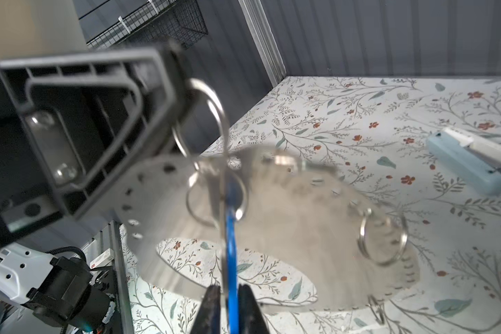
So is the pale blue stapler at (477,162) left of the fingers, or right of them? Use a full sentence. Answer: Horizontally, the pale blue stapler at (477,162) is offset from the gripper to the right.
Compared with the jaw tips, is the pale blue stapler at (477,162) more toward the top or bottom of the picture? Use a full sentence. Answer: The pale blue stapler at (477,162) is nearer the top of the picture than the jaw tips.
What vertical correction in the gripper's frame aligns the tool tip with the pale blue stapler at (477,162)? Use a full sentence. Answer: For the arm to point straight at the pale blue stapler at (477,162), its up/down shift in the tool frame is 39 mm down.
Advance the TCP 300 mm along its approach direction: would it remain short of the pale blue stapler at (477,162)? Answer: No.
